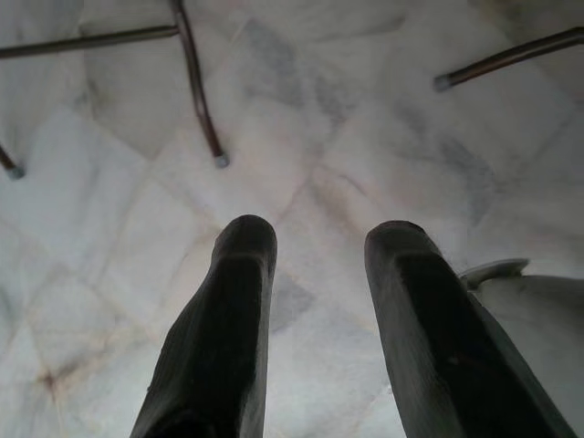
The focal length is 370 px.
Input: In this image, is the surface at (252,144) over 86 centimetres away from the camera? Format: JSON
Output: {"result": false}
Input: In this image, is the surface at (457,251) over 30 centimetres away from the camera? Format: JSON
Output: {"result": true}
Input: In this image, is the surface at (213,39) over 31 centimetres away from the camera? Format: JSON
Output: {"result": true}
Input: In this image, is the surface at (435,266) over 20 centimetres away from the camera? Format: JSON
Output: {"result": false}
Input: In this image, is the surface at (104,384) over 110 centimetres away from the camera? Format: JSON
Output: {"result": false}
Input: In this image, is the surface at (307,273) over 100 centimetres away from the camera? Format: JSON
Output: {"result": false}
